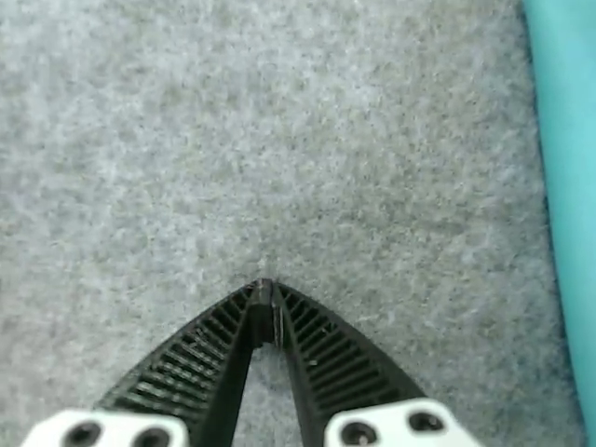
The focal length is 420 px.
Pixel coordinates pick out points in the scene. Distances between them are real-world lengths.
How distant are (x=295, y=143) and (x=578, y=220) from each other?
77 millimetres

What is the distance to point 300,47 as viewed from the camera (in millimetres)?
120

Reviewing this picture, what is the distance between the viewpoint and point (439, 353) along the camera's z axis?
123 mm

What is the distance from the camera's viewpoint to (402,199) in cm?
12.1

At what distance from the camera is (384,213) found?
0.121 metres

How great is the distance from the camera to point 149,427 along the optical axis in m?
0.070

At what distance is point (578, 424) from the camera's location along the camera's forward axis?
4.90 inches

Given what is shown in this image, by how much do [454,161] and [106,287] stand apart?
4.14 inches

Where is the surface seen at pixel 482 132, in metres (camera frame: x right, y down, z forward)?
(0.055, -0.025, 0.121)

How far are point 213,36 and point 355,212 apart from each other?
63 millimetres

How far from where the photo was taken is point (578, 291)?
0.113 metres

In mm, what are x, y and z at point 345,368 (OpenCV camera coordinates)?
(12, 31, 88)

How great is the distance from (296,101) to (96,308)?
0.268 ft

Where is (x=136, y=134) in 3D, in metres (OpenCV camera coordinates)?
(-0.043, -0.024, 0.119)

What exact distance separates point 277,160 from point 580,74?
80 millimetres

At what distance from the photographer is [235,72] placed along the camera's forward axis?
0.120 metres

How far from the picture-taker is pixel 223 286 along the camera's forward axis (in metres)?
0.121

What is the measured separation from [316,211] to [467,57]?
6.1 cm
